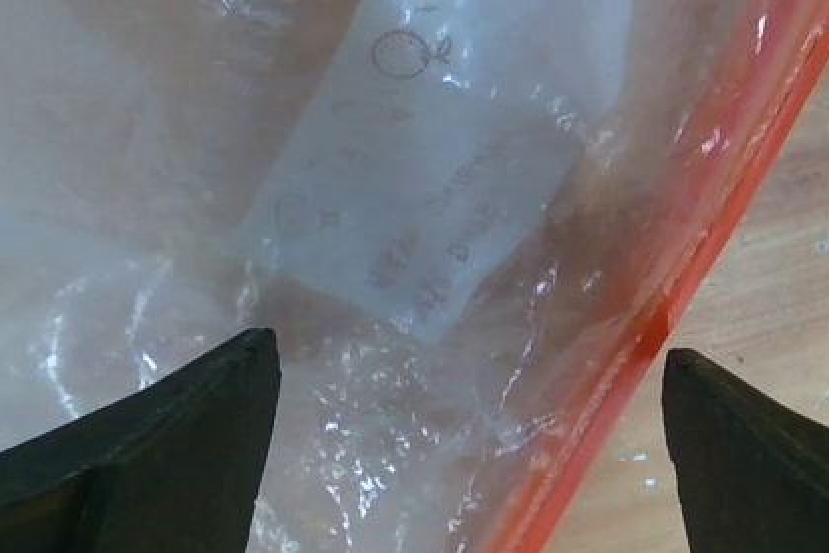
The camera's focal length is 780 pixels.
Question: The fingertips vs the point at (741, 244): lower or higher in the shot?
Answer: lower

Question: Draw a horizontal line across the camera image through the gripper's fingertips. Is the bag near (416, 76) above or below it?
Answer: above

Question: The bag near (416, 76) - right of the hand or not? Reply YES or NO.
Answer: NO

